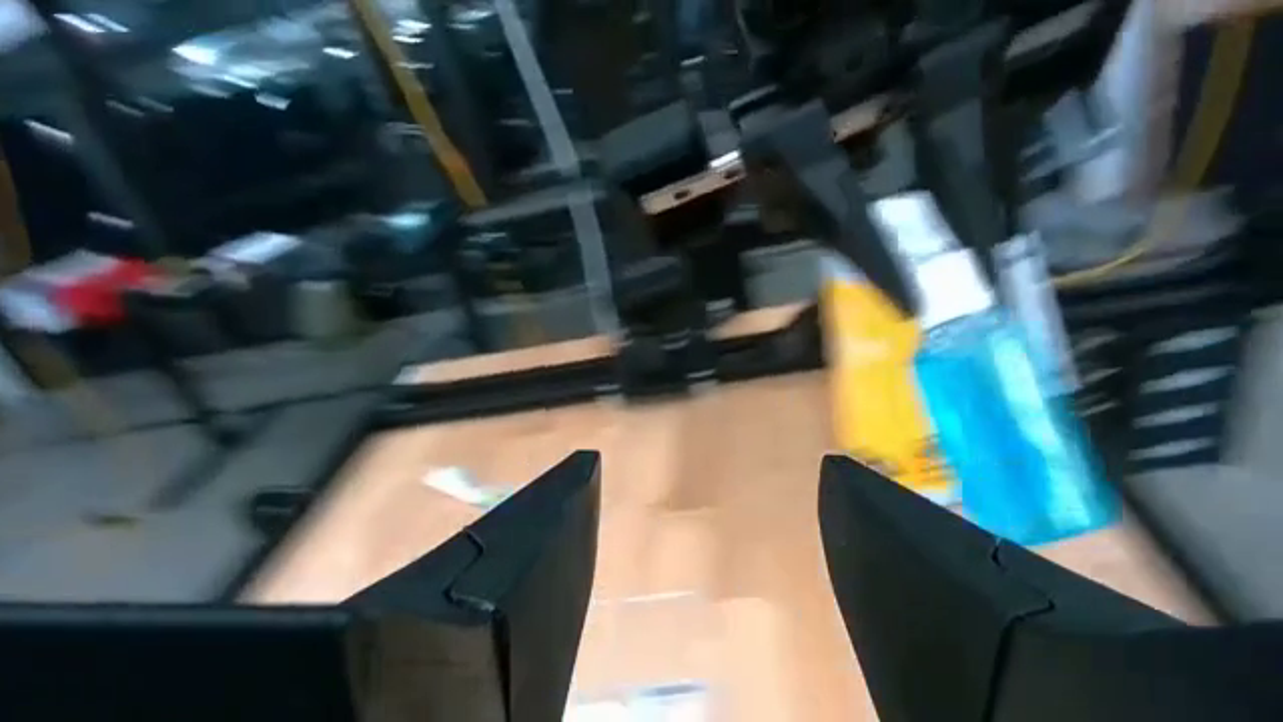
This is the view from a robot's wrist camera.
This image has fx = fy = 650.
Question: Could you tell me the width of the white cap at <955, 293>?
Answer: about 2.0 centimetres

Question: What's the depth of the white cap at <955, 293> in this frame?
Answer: about 19.9 centimetres

